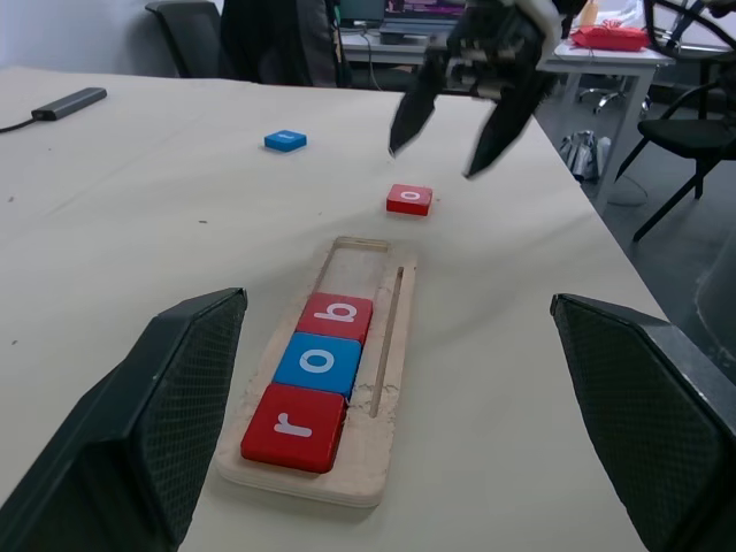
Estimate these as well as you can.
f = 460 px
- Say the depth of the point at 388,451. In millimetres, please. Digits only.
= 152
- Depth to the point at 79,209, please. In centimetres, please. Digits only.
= 31.8
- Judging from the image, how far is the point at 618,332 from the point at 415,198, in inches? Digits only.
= 9.8
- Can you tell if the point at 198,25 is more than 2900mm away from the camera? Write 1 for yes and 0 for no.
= 0
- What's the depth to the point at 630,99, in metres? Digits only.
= 1.597
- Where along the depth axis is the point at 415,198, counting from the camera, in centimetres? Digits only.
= 31.7
